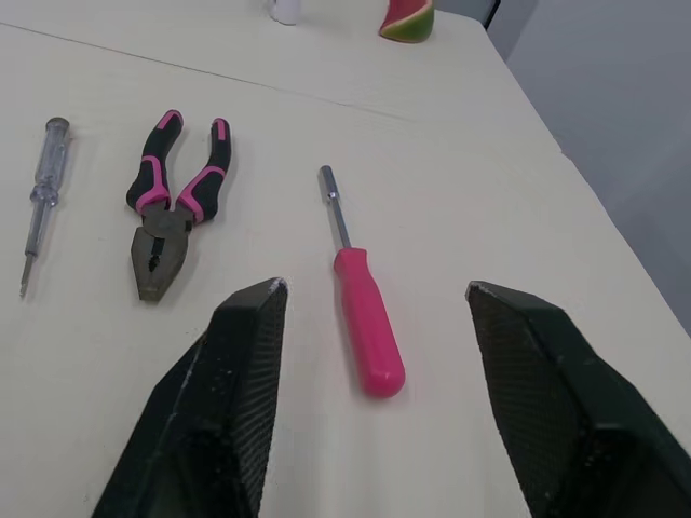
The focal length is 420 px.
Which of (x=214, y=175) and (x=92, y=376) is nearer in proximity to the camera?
(x=92, y=376)

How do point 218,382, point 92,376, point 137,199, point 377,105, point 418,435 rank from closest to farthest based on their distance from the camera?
point 218,382 → point 92,376 → point 418,435 → point 137,199 → point 377,105

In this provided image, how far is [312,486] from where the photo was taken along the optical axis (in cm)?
17.1

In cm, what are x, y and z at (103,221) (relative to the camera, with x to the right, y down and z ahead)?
(-13.4, -2.4, 23.0)

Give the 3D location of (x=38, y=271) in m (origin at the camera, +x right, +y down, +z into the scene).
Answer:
(-0.148, 0.003, 0.201)

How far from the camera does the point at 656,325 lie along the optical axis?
302mm

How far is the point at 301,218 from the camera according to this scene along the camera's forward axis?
0.897 feet

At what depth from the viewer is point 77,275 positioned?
0.205 m

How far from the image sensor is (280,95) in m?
0.370

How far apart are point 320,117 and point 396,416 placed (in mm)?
262

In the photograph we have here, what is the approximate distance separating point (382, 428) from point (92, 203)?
0.199 metres

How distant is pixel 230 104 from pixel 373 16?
0.363m

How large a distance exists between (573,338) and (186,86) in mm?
354

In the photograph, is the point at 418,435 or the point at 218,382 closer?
the point at 218,382

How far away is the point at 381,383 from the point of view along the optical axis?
196mm

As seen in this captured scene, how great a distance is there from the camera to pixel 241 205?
0.872 ft

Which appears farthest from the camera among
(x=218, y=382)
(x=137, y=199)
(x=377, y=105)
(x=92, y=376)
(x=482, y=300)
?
(x=377, y=105)

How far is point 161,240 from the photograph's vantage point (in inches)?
8.53

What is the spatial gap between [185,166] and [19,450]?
180 millimetres

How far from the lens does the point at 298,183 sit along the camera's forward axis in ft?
0.967

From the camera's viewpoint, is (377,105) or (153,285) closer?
(153,285)

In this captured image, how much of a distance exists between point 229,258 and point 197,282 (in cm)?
2.4

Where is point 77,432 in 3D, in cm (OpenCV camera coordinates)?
(-10.4, 6.4, 16.2)
